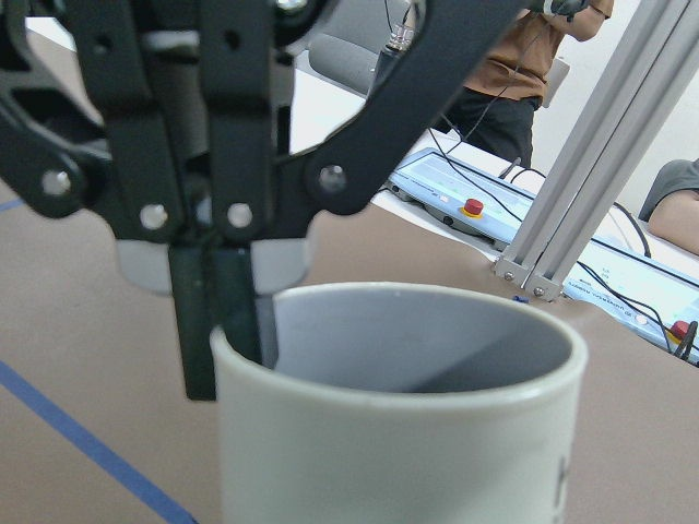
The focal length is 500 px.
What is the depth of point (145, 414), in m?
0.300
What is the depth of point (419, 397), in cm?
8.6
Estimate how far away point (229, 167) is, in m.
0.104
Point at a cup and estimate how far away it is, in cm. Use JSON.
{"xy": [416, 403], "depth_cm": 8.5}
